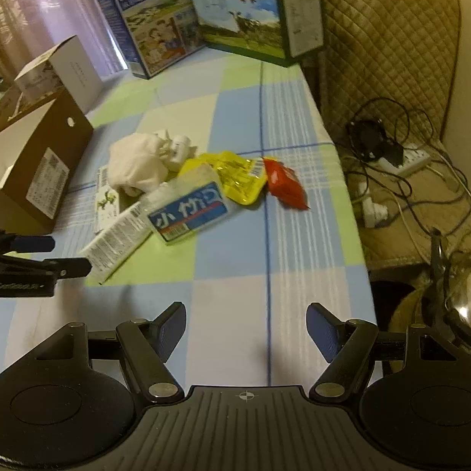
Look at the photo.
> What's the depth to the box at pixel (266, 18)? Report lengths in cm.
39.3 centimeters
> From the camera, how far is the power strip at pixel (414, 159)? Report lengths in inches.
26.1 inches
